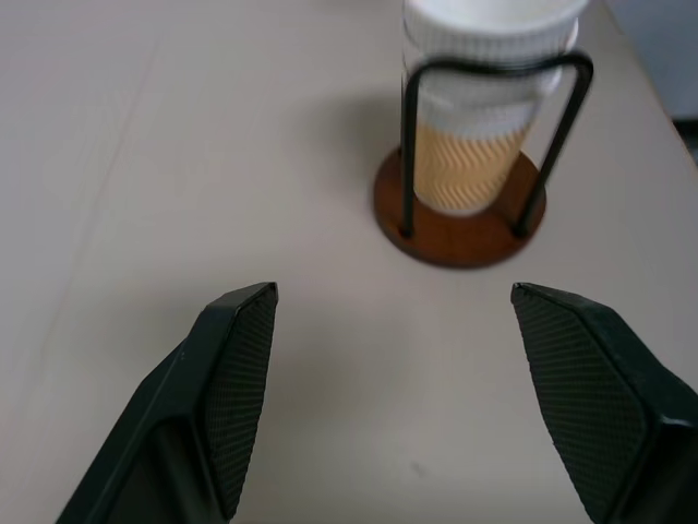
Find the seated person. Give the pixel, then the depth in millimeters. Not in the image
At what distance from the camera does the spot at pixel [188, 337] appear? 71 mm
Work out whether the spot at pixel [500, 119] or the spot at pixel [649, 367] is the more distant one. The spot at pixel [500, 119]
